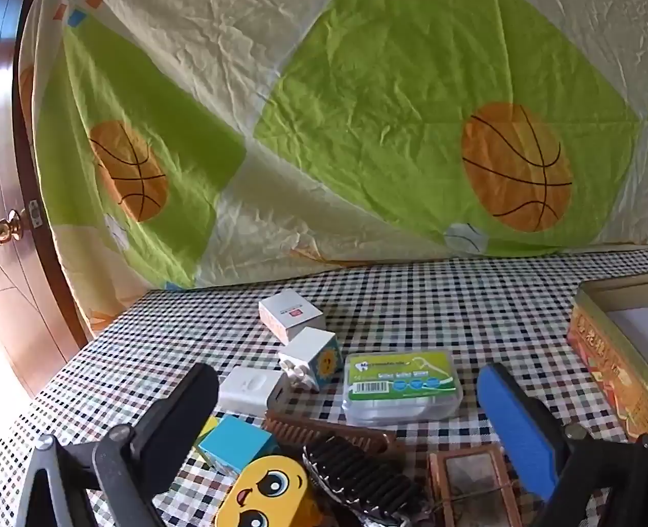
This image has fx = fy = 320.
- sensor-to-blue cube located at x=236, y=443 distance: 6 in
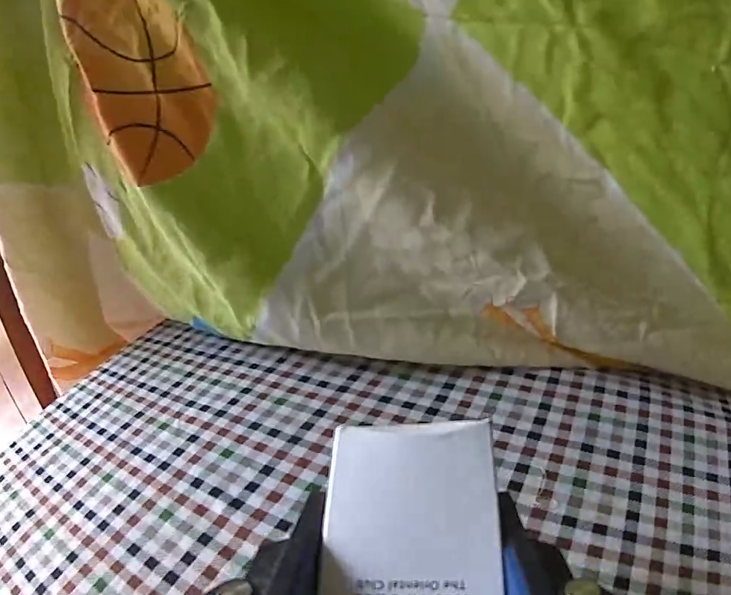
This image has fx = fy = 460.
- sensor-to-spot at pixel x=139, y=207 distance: 11 in
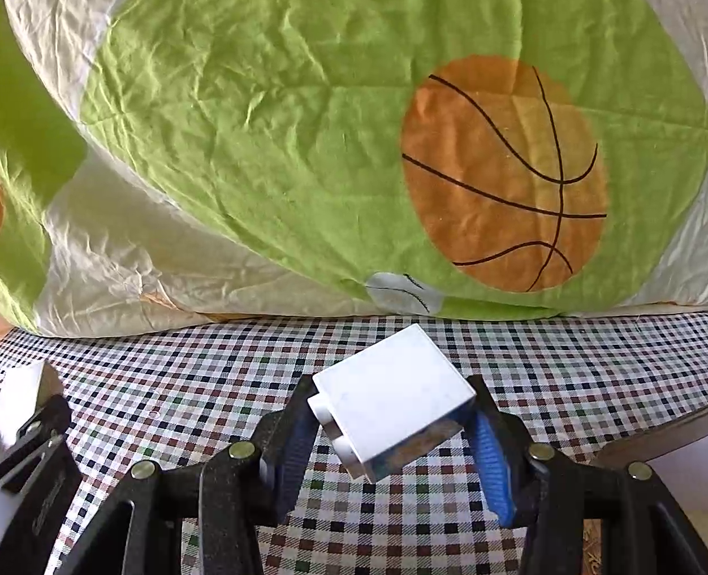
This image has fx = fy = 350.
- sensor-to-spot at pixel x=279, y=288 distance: 10 in
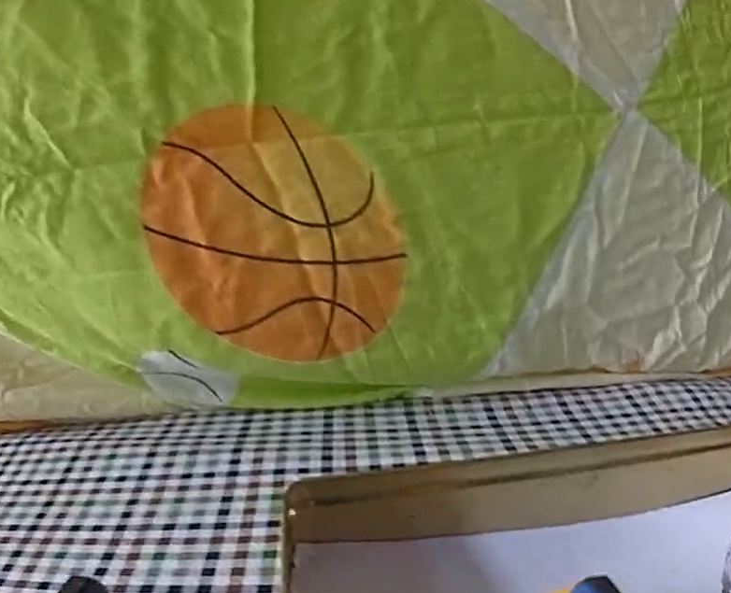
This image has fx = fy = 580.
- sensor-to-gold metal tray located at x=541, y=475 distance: 9 in
